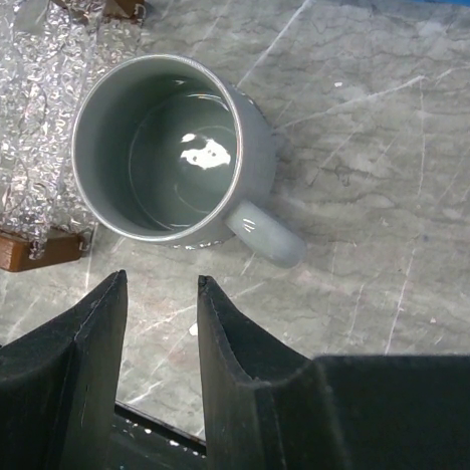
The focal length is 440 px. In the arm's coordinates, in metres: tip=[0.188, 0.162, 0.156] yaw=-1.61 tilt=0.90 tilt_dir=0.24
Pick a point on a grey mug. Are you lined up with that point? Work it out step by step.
Grey mug: pixel (176, 159)
Where the gripper would land, going straight down: (240, 251)
Offset right in the picture ≈ -0.041 m
Offset up in the picture ≈ 0.061 m
Picture right, in the arm's axes = (cos(yaw), sin(yaw)) = (cos(-1.61), sin(-1.61)) = (-0.039, -0.999)
Picture up, in the arm's axes = (-sin(yaw), cos(yaw)) = (0.999, -0.039)
Move = offset right × picture right + offset up × picture up = -0.041 × (-0.039, -0.999) + 0.061 × (0.999, -0.039) = (0.063, 0.039) m
Target = tip + move = (0.188, 0.162) + (0.063, 0.039) = (0.251, 0.201) m
Distance to move = √(0.063² + 0.039²) = 0.074 m
Lined up (within 0.02 m)? 0.074 ≥ 0.02, so no
